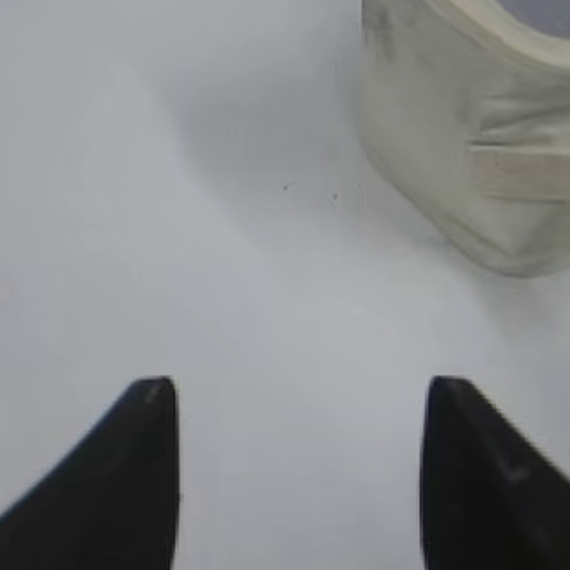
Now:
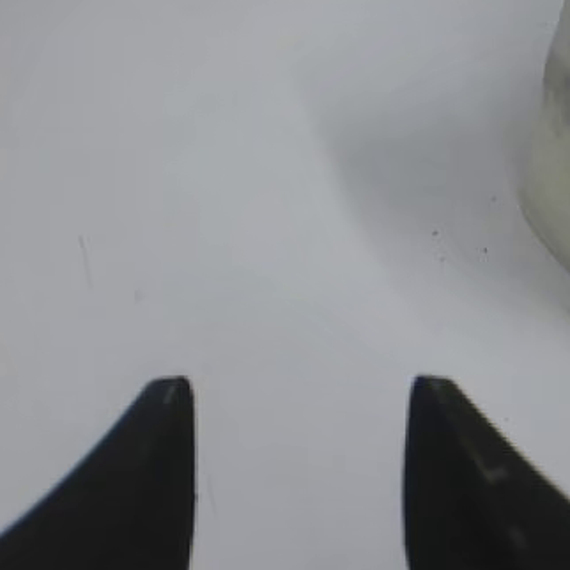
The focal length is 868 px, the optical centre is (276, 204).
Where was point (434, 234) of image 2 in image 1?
[281, 186]
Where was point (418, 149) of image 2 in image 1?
[256, 105]
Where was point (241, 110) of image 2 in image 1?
[72, 89]
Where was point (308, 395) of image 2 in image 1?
[177, 365]
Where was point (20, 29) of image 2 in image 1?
out of view
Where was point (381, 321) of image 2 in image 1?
[240, 279]
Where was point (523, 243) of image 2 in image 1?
[366, 182]
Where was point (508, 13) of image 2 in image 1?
out of view
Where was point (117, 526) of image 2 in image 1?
on the gripper
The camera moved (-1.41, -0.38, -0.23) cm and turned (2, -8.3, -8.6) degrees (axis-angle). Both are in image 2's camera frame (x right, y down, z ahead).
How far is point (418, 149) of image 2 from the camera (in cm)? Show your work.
Same point in image 1: (256, 105)
Lens distortion: small
Corrected for the turn = (256, 105) rotated by (-2, 8.3, 8.6) degrees = (395, 142)
Shift in x = 395 − 418 = -23 px
Pixels from centre = 395 − 276 = 119 px
Depth = (focal length × move right − pixels from centre × move ahead) / shift = (868 × (-1.41) − 119 × (-0.23)) / (-23) = (-1223.88 − (-27.37)) / (-23) = -1196.51 / (-23) = 52.0 cm
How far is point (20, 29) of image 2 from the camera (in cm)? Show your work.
Same point in image 1: out of view, so can't triangulate
Depth by eye ≈ 63.3 cm
